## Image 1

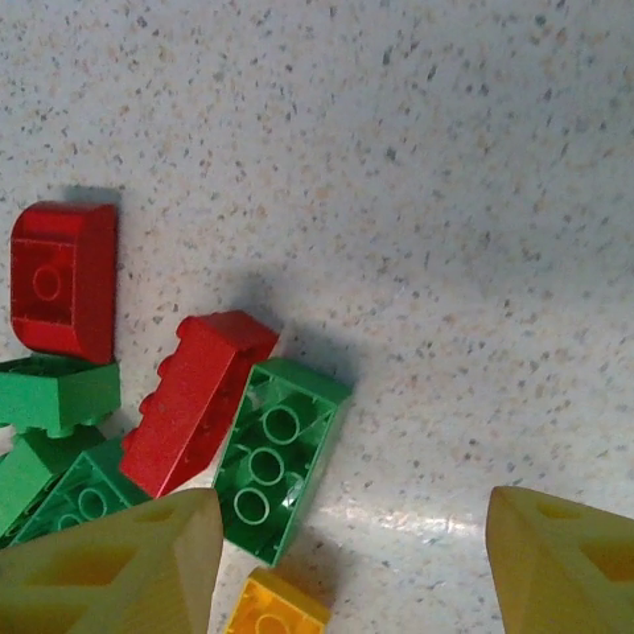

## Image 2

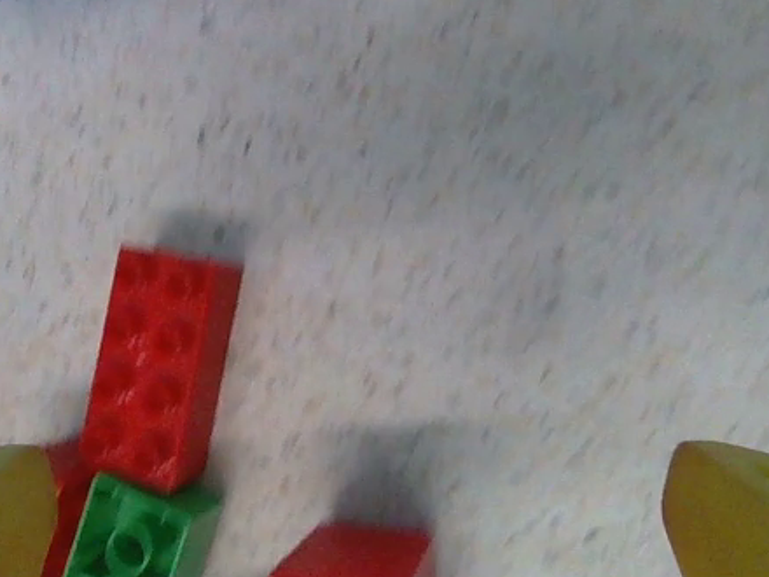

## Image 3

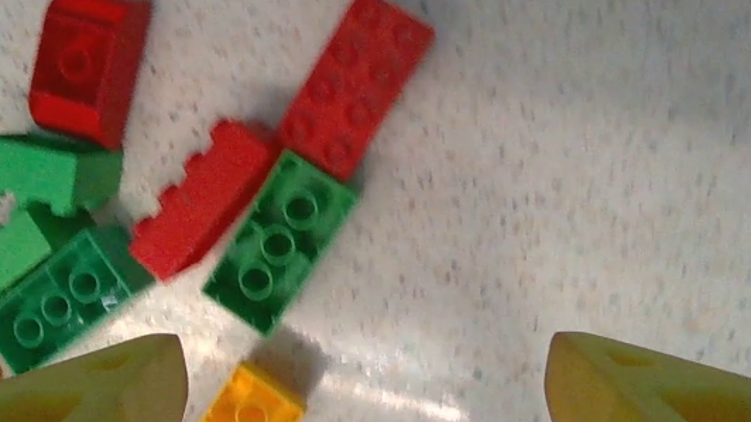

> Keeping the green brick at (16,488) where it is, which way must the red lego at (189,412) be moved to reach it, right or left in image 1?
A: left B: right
A
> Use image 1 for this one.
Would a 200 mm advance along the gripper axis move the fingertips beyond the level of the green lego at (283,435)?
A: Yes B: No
A
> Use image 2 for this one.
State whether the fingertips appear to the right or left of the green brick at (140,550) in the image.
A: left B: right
B
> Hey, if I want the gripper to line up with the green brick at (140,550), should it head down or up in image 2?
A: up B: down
B
